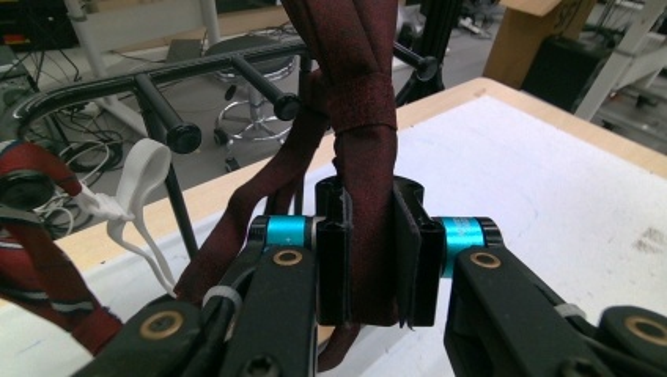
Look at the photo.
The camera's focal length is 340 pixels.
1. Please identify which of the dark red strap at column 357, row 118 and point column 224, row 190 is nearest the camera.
dark red strap at column 357, row 118
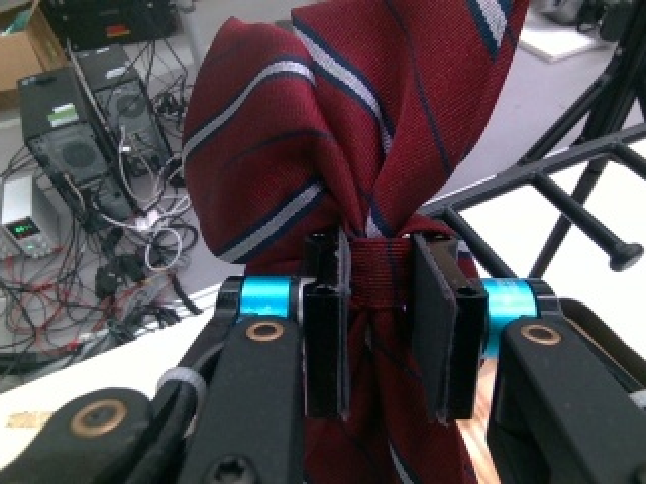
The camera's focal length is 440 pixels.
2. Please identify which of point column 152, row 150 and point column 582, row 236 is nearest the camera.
point column 582, row 236
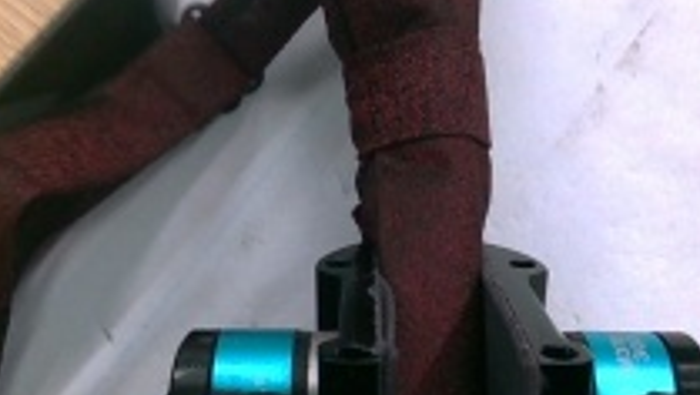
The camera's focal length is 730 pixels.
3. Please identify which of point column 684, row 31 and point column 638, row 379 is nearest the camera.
point column 638, row 379
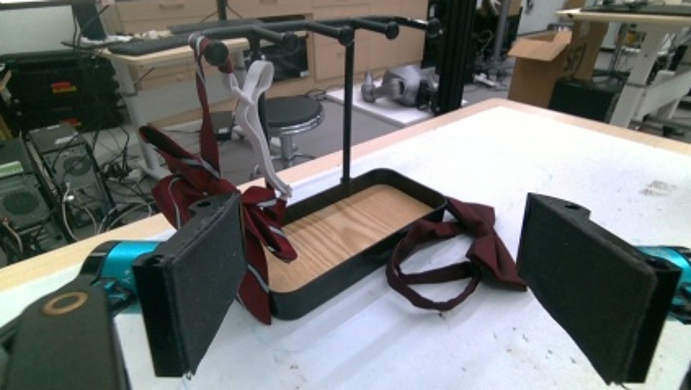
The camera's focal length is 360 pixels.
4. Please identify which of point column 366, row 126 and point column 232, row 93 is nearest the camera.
point column 232, row 93
